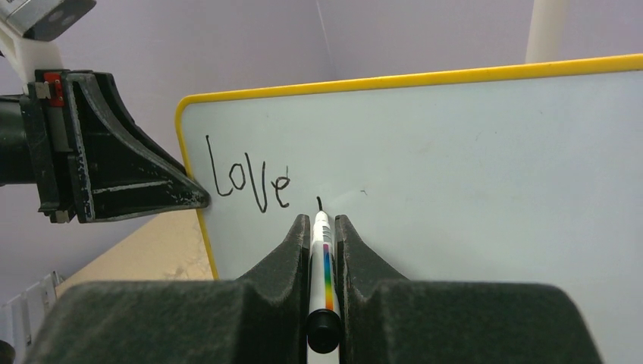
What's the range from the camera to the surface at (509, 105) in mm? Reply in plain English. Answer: In camera coordinates, the surface at (509, 105) has a depth of 148 mm.
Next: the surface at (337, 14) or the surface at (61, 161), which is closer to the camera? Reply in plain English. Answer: In the comparison between the surface at (337, 14) and the surface at (61, 161), the closer to the camera is the surface at (61, 161).
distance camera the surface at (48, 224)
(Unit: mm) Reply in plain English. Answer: The estimated depth of the surface at (48, 224) from the camera is 546 mm.
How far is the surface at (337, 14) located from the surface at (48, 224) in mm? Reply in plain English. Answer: A string stretched from the surface at (337, 14) to the surface at (48, 224) would measure 695 mm.
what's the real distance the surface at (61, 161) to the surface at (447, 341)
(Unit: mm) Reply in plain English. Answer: Going straight from the surface at (61, 161) to the surface at (447, 341) covers 255 mm.
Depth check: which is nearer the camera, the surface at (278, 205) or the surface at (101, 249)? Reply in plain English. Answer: From the camera's viewpoint, the closer of the surface at (278, 205) and the surface at (101, 249) is the surface at (278, 205).
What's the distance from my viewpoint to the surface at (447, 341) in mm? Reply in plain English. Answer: Judging by eye, the surface at (447, 341) is 31 mm from the camera.
